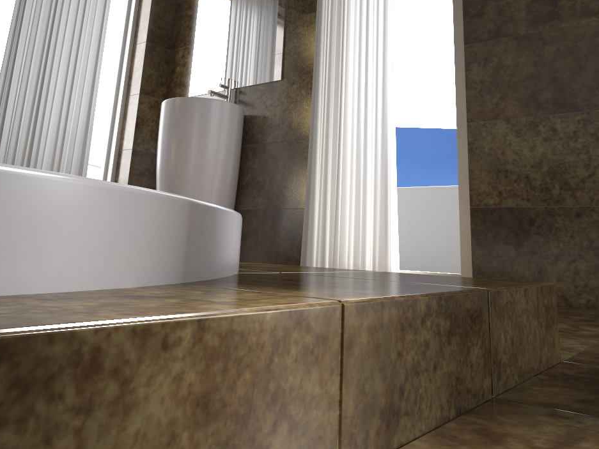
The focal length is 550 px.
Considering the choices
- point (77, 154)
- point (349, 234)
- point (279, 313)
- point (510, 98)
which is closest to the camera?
point (279, 313)

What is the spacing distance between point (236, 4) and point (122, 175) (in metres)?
1.28

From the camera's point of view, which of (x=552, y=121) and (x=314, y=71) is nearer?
(x=552, y=121)

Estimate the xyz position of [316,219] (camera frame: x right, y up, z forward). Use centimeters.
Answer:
(8, 3, 277)

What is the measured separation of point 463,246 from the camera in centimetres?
244

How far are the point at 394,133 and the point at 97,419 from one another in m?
2.34

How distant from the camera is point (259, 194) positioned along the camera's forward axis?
9.96 ft

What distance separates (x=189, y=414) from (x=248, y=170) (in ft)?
9.16

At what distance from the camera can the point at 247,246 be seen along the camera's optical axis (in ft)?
10.0

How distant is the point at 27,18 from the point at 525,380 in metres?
2.96

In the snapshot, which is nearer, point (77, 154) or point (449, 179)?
point (77, 154)

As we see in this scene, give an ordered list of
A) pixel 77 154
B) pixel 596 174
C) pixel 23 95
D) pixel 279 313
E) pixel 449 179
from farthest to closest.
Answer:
1. pixel 449 179
2. pixel 77 154
3. pixel 23 95
4. pixel 596 174
5. pixel 279 313

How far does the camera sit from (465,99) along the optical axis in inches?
96.3

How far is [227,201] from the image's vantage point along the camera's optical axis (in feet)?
9.70

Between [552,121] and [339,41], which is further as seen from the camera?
[339,41]

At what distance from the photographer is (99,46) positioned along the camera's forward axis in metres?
3.15

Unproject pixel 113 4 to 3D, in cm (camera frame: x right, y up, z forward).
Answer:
(-131, 152, 365)

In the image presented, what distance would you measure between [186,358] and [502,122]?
2163 millimetres

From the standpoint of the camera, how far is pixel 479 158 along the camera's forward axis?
2.30 meters

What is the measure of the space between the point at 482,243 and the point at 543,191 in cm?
32

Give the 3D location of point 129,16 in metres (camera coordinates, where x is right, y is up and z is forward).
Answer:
(-1.17, 1.39, 3.58)

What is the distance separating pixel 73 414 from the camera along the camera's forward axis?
0.29m

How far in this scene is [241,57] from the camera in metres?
3.19
